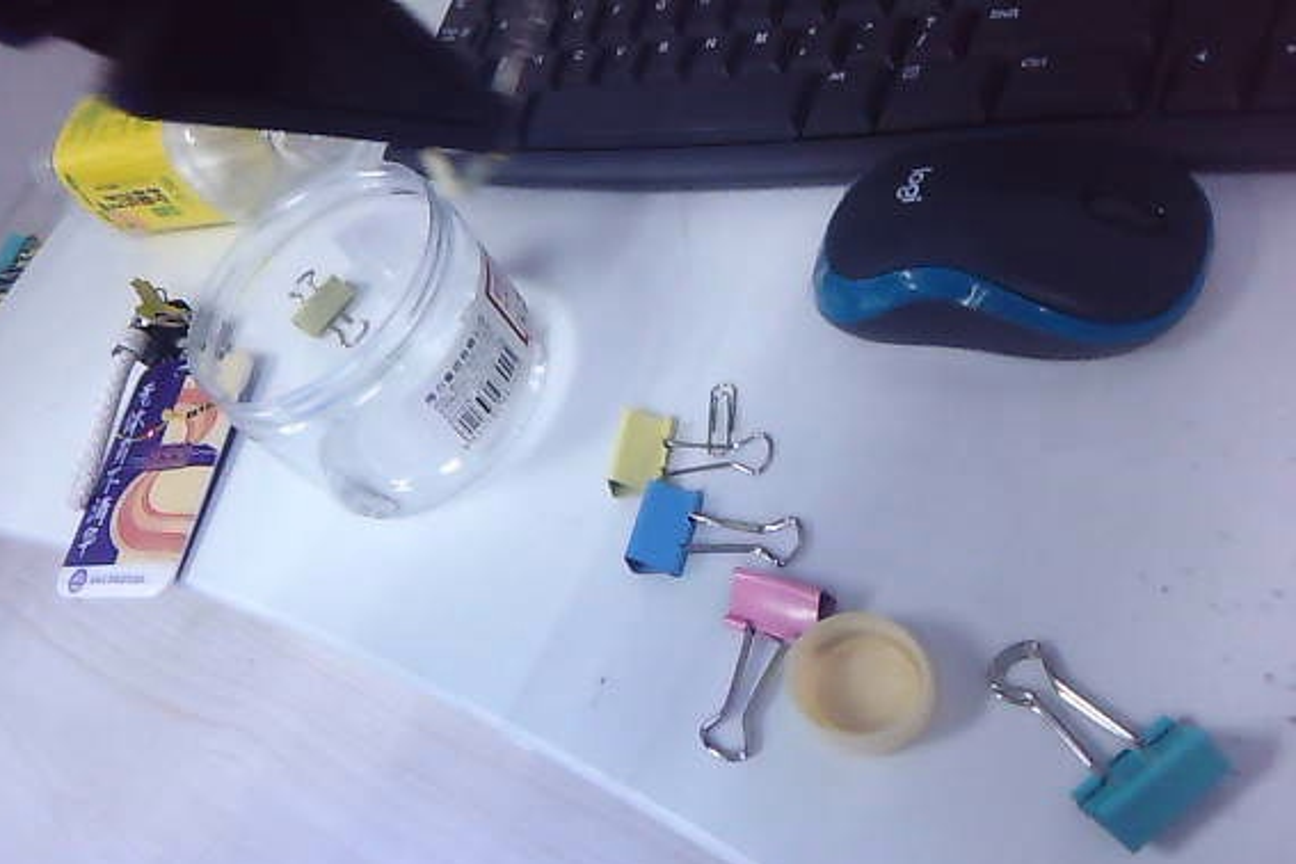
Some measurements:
the mouse at (1013, 245) measured width: 54 mm
camera range to the mouse at (1013, 245): 254 mm
the mouse at (1013, 245) to the pink clip at (776, 606) dist: 105 mm
